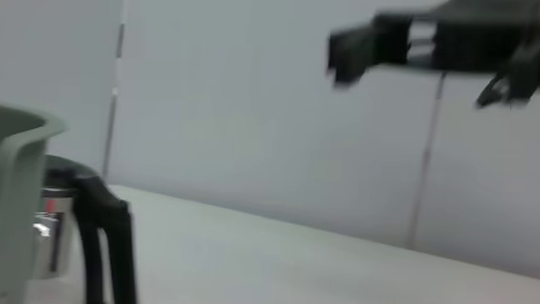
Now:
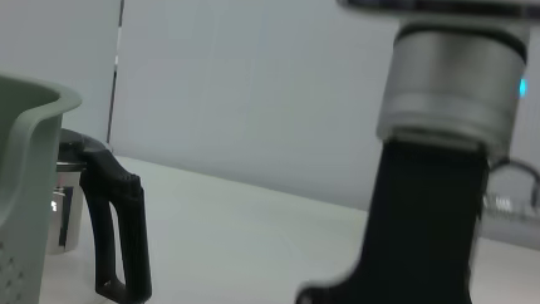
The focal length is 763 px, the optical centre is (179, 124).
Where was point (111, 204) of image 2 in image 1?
[101, 229]
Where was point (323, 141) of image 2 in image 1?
[316, 170]
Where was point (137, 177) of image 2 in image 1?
[126, 203]
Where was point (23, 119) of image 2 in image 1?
[6, 144]
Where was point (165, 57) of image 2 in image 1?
[161, 87]
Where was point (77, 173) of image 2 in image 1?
[68, 200]
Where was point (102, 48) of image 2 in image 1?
[100, 79]
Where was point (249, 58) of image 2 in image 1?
[243, 89]
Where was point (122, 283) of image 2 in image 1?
out of view
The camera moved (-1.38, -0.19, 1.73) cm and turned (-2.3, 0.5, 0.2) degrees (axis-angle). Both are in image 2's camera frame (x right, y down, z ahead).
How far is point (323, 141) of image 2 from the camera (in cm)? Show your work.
Match in image 1: (316, 170)
Lens distortion: small
Without the rotation = (316, 170) rotated by (2.3, -0.5, -0.2) degrees = (309, 139)
Parallax in x = 309 - 323 = -14 px
Pixels from centre = 309 - 179 = 130 px
Depth = (focal length · move right - pixels from centre · move ahead) / parallax = (763 · (-1.38) - 130 · 1.73) / (-14) = (-1052.94 - 224.9) / (-14) = -1277.84 / (-14) = 91.3 cm
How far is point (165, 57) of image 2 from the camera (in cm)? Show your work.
Match in image 1: (161, 87)
Lens distortion: small
Without the rotation = (161, 87) rotated by (2.3, -0.5, -0.2) degrees = (154, 56)
Parallax in x = 154 - 165 = -11 px
Pixels from centre = 154 - 179 = -25 px
Depth = (focal length · move right - pixels from centre · move ahead) / parallax = (763 · (-1.38) - (-25) · 1.73) / (-11) = (-1052.94 - (-43.25)) / (-11) = -1009.69 / (-11) = 91.8 cm
